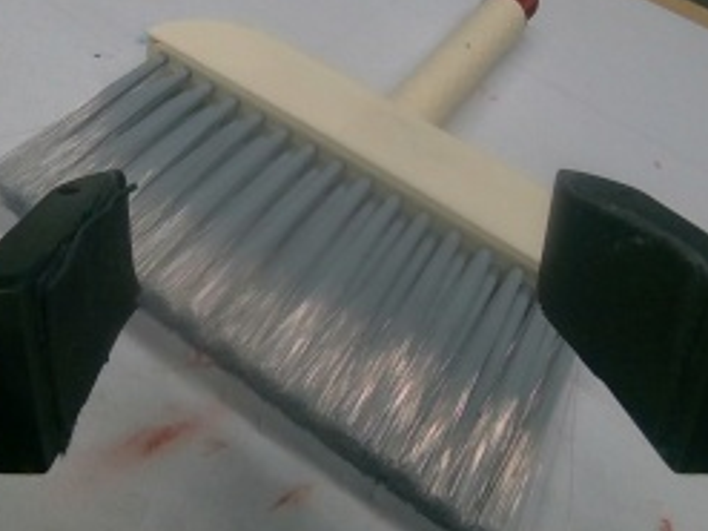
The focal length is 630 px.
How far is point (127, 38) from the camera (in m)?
0.230
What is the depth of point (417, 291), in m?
0.161
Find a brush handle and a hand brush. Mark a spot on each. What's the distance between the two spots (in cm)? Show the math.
Brush handle: at (442, 81), depth ~ 22.1 cm
Hand brush: at (336, 236), depth ~ 16.8 cm
Difference in the image plane ~ 6.6 cm
Depth difference = 22.1 - 16.8 = 5.3 cm
Straight-line distance = sqrt(difference in the image plane**2 + depth difference**2) = sqrt(6.6**2 + 5.3**2) = 8.5 cm
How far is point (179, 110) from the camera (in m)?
0.186
